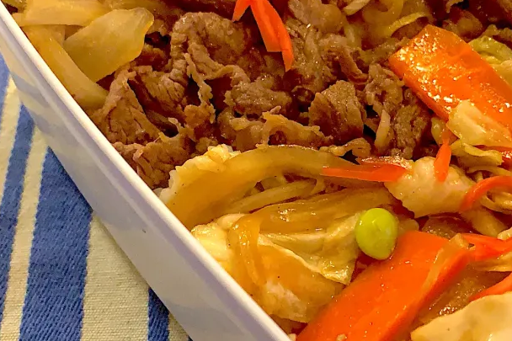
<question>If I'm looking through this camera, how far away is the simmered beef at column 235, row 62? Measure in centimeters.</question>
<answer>I'd say 24.1 cm.</answer>
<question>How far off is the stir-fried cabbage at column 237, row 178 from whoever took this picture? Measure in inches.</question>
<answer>Its depth is about 8.6 in.</answer>
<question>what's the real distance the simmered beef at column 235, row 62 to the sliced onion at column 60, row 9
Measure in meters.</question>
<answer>0.041 m</answer>
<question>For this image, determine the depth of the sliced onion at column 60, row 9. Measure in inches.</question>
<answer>9.3 in from the camera.</answer>
